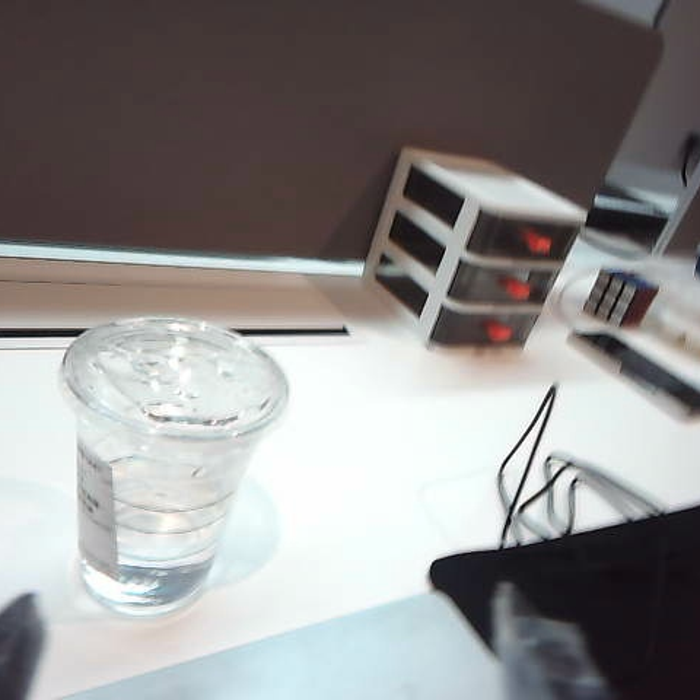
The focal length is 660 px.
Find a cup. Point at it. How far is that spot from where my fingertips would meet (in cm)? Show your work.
Where the fingertips would meet: at (267, 617), depth ~ 9.5 cm
Cup: at (174, 460), depth ~ 25.8 cm
Forward = object depth - fingertip depth = 25.8 - 9.5 = 16.3 cm
Right of the fingertips ~ -5.2 cm
Down from the fingertips ~ 0.4 cm
Total distance = sqrt(forward**2 + right**2 + down**2) = sqrt(16.3**2 + (-5.2)**2 + 0.4**2) = 17.1 cm
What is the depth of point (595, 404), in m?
0.651
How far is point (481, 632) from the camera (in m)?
0.353
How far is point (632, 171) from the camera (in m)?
1.421
